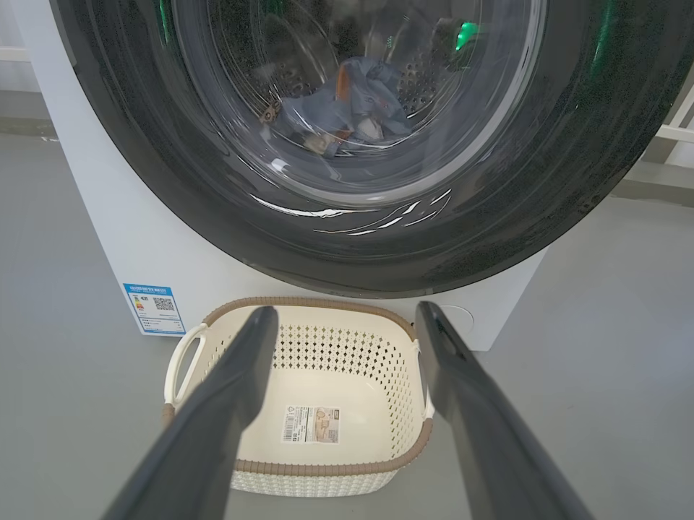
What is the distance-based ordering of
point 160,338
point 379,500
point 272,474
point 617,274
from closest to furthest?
point 272,474
point 379,500
point 160,338
point 617,274

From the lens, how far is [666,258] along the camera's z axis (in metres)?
0.90

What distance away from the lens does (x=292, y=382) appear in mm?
538

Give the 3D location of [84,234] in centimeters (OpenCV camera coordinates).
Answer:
(-56.1, -5.5, 74.4)

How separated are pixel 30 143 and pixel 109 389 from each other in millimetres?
830

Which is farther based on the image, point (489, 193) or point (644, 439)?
point (644, 439)

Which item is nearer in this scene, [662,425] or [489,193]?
[489,193]

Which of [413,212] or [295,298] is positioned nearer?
[413,212]

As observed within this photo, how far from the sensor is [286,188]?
0.38 m

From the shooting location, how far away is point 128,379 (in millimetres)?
524

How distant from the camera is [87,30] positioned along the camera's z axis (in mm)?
272

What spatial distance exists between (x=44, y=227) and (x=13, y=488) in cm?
55.2

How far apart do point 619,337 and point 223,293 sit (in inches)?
28.82

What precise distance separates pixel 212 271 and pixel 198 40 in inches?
10.68

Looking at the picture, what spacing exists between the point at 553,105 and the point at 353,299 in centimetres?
33.3

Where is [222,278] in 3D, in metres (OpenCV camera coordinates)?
(-0.169, 0.025, 0.478)

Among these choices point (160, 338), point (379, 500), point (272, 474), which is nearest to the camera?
point (272, 474)

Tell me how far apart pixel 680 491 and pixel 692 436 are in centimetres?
11.2

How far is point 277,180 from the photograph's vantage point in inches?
14.93

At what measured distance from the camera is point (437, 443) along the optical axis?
1.583 ft

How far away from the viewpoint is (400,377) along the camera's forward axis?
18.88 inches

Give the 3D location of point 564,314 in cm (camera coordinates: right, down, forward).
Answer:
(44.4, 11.2, 70.1)

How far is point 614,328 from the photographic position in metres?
0.68
